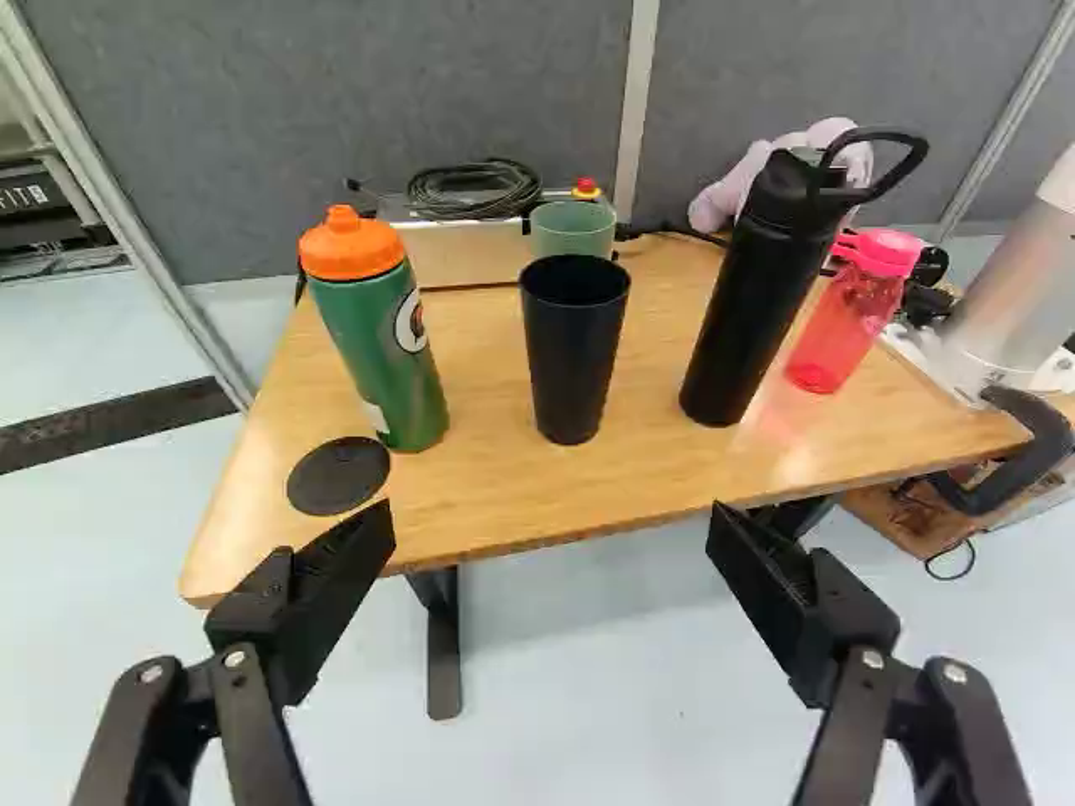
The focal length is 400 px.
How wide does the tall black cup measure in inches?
2.9 inches.
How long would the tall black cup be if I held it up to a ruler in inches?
7.1 inches.
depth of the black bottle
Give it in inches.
12.6 inches.
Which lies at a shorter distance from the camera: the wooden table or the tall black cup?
The tall black cup.
